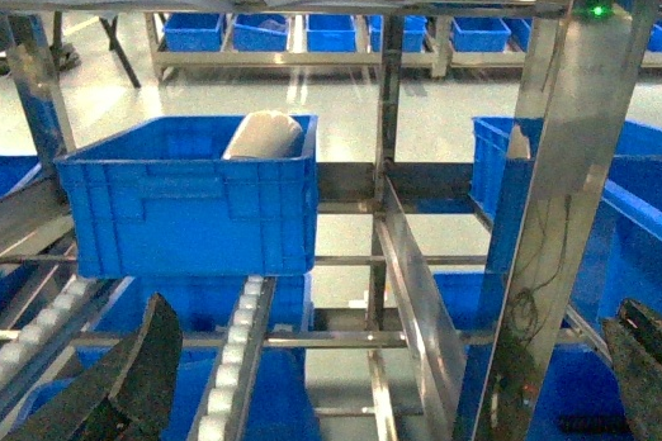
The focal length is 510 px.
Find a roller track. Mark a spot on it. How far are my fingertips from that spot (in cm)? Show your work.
Where the fingertips would meet: at (400, 322), depth ≈ 10.0 cm
Roller track: at (233, 361), depth ≈ 52.9 cm
Forward = object depth - fingertip depth = 52.9 - 10.0 = 42.9 cm
Right of the fingertips ≈ -13.5 cm
Down from the fingertips ≈ 13.8 cm
Total distance = √(forward² + right² + down²) = √(42.9² + (-13.5)² + 13.8²) = 47.0 cm
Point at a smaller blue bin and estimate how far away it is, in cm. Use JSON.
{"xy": [189, 199], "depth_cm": 64.1}
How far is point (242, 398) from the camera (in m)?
0.495
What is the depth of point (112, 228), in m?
0.651
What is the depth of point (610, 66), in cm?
22.1
